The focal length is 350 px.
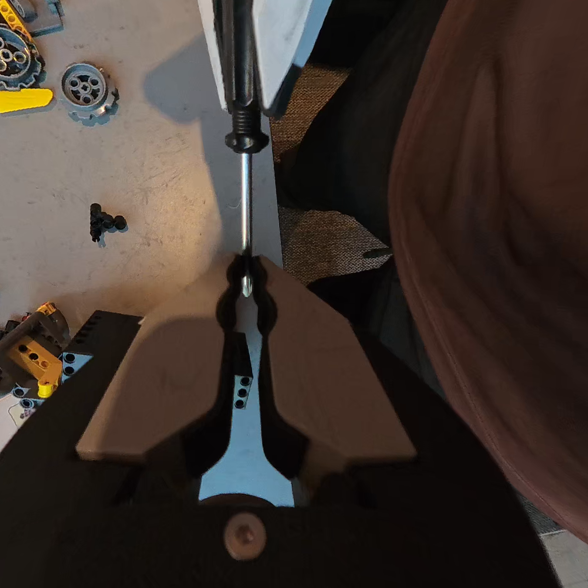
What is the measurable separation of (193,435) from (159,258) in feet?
0.692

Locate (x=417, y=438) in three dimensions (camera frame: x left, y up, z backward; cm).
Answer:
(-2.3, -2.8, -7.1)

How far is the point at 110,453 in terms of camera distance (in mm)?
60

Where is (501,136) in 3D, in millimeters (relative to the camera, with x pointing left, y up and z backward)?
(-82, 64, -155)

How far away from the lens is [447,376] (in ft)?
0.745

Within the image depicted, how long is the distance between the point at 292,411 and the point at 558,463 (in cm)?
16.6

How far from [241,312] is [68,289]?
12.8cm

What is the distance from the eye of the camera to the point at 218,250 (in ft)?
0.863

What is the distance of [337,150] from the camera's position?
0.333 meters

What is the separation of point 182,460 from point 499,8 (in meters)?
0.217

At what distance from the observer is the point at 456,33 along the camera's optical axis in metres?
0.194

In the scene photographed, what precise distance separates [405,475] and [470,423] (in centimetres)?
18.9

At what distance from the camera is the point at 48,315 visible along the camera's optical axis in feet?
0.729

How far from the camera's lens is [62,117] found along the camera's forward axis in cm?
23.3

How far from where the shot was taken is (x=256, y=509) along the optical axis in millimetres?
53

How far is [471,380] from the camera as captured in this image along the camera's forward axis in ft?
0.662

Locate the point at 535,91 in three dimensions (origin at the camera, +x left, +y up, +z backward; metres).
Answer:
(-0.087, 0.075, -0.143)
